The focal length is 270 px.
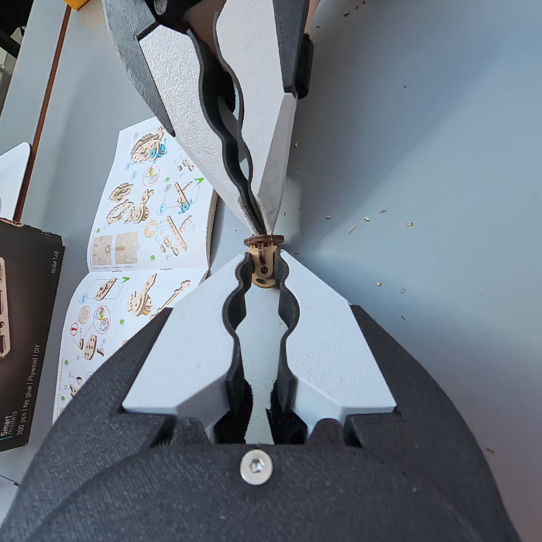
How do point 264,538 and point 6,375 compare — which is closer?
point 264,538

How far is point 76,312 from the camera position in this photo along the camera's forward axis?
0.227 m

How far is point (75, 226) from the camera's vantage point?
0.283m

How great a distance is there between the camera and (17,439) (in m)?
0.227

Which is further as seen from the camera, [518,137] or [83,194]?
[83,194]

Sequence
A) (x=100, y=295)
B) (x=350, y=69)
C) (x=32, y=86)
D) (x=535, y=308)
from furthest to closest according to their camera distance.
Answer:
(x=32, y=86)
(x=100, y=295)
(x=350, y=69)
(x=535, y=308)

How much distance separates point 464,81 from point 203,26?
0.444 ft

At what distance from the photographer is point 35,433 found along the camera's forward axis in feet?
0.760

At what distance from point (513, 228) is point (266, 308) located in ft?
0.406

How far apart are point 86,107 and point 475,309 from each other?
0.440m

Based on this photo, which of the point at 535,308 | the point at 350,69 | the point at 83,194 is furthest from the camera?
the point at 83,194

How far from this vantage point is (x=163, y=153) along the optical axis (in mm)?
244

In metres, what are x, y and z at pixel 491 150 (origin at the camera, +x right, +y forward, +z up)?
(0.104, 0.133, 0.056)

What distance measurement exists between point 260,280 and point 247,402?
71 mm

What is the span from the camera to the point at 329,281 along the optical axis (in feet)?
0.499

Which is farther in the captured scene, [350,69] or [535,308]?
[350,69]

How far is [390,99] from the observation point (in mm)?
163

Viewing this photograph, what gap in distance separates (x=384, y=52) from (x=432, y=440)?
0.679ft

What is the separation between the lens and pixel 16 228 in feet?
0.809

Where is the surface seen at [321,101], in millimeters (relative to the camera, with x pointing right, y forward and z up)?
(33, 184, 111)

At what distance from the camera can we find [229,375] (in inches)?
2.76

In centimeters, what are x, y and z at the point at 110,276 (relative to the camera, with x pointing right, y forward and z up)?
(-13.9, 23.2, -0.5)

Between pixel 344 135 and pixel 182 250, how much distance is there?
0.437ft
